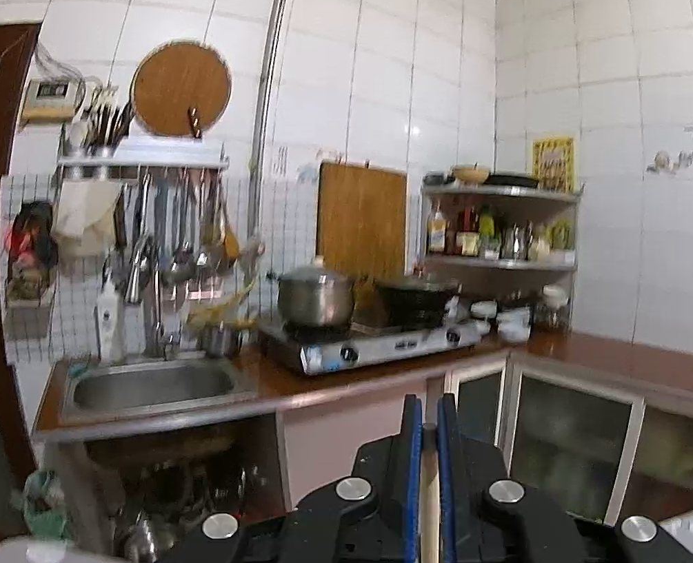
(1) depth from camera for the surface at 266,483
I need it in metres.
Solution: 1.14
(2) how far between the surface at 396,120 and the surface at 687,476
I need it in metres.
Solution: 1.84
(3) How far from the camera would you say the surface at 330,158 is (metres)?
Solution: 1.69
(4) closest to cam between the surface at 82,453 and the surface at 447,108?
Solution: surface at 82,453
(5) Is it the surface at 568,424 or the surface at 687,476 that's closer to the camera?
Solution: surface at 687,476
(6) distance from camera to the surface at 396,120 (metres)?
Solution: 1.84
